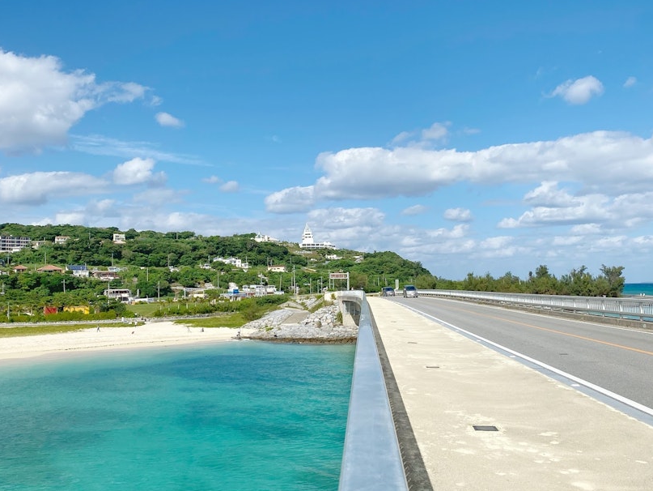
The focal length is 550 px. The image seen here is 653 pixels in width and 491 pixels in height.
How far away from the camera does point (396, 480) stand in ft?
9.76

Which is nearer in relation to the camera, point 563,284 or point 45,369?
point 45,369

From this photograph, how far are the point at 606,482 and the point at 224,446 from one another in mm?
15137

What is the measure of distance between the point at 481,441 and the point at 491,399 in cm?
244

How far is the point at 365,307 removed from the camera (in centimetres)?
2714

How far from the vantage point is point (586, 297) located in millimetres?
30631

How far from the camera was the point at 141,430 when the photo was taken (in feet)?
69.0

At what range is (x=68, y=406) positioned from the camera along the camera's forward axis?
26931 mm

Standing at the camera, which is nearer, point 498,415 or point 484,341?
point 498,415

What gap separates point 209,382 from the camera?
34.2 m

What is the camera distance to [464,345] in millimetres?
15913

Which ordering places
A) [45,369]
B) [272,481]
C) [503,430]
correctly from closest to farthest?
1. [503,430]
2. [272,481]
3. [45,369]

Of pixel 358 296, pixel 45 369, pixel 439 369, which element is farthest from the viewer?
pixel 358 296

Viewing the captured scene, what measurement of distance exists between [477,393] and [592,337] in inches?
496

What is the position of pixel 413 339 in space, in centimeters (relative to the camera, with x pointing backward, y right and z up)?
(-1802, 285, -311)

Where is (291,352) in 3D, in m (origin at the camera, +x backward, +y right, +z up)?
(-49.49, -3.16, -9.73)

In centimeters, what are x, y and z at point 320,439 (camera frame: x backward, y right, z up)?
(-1805, -19, -646)

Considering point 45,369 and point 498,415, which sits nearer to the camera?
point 498,415

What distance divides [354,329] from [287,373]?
27441 millimetres

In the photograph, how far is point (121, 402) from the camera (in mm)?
27859

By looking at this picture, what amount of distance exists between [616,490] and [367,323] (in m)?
12.7

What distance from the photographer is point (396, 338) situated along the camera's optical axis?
18298 millimetres

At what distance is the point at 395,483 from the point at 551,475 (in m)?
2.61
